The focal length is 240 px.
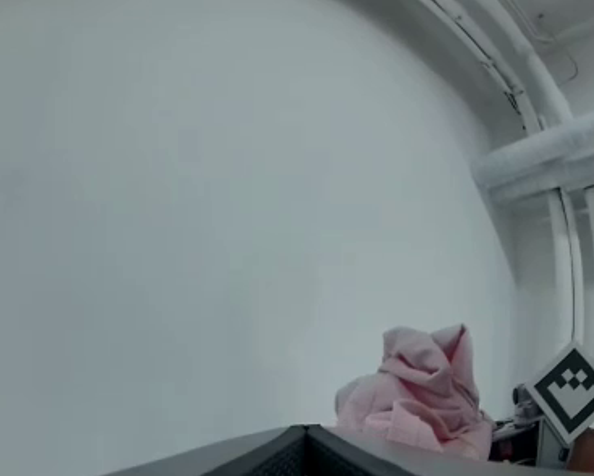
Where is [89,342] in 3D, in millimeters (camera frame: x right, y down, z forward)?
(-415, 179, 369)

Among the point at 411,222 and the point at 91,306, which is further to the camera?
the point at 411,222

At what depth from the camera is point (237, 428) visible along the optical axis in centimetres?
41.6

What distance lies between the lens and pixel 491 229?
1.10 m

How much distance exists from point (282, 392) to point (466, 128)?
5.396ft

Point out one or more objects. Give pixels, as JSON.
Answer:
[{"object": "pink laundry", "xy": [426, 395]}]

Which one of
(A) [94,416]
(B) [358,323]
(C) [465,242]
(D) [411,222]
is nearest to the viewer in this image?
(A) [94,416]

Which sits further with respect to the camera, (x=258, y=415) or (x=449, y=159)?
(x=449, y=159)

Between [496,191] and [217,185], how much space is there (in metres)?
1.43

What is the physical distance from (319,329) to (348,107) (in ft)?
2.42

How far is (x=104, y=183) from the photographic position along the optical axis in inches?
18.53

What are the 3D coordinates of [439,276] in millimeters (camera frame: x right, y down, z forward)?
(518, 118, 806)

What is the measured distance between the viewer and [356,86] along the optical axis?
0.89m

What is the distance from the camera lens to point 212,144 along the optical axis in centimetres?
59.4

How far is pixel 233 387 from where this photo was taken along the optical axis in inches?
17.58

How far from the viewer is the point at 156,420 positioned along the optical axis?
365 millimetres

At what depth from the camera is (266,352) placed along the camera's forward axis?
0.50 m

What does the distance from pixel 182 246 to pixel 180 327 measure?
170 mm
